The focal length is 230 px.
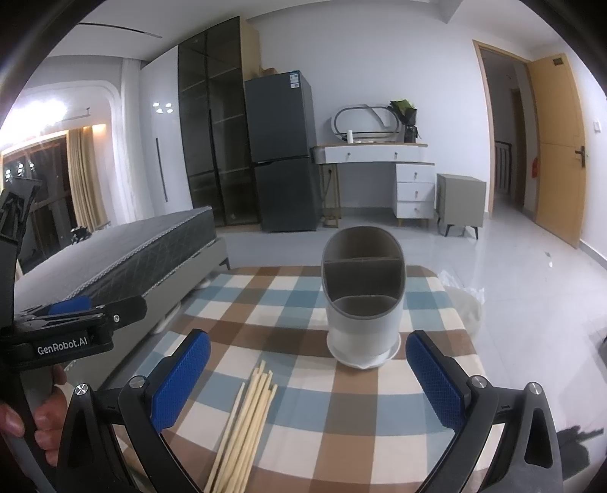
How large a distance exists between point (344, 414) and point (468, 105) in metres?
2.637

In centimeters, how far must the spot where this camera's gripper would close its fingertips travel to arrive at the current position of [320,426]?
19.5

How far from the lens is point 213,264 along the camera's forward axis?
121.0 cm

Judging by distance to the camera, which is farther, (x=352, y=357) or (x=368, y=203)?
(x=368, y=203)

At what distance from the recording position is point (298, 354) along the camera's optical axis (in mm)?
354

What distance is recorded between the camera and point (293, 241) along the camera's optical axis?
1.829m

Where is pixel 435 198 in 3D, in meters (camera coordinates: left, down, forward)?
(-1.116, -0.572, 1.805)

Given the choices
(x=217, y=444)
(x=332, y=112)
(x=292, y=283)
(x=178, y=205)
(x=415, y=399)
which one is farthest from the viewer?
(x=178, y=205)

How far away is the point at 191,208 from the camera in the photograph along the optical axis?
2213 millimetres

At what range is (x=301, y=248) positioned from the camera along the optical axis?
167.1 centimetres

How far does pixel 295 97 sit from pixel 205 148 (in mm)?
998

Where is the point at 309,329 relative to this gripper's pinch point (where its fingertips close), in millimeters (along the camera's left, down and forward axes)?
(2, 82, 277)

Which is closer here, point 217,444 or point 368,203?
point 217,444

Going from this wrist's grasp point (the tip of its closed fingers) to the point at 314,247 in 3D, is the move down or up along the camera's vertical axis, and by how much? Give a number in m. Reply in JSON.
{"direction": "up", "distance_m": 0.150}

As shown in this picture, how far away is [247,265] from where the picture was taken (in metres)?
1.508

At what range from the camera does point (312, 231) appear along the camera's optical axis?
1981 mm

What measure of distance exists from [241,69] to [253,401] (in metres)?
2.344

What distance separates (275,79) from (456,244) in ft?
6.236

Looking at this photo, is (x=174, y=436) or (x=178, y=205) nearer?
(x=174, y=436)

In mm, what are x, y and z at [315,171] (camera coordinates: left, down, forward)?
(-45, -779, 1891)

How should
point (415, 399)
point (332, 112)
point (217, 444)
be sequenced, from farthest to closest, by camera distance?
point (332, 112)
point (415, 399)
point (217, 444)

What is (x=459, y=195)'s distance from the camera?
1.435 metres

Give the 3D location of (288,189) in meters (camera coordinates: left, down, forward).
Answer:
(0.178, -0.611, 1.853)

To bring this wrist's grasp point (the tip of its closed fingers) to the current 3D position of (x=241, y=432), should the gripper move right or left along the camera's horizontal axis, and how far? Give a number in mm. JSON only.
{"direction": "left", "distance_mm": 86}

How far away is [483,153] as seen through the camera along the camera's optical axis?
5.531 ft

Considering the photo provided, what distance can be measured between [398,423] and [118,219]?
3555mm

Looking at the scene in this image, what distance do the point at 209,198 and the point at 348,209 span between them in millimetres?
1418
